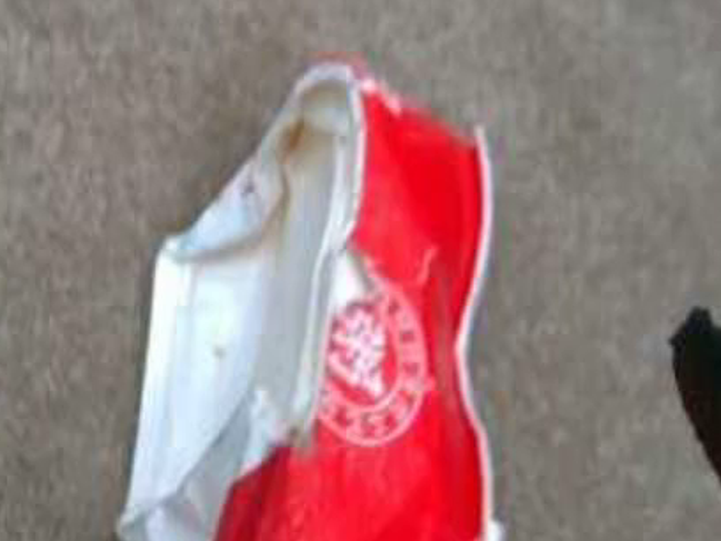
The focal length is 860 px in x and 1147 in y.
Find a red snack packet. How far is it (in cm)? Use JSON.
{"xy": [334, 474], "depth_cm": 21.0}
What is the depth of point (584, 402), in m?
0.276
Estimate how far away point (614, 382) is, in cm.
28.2
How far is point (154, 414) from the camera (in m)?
0.232
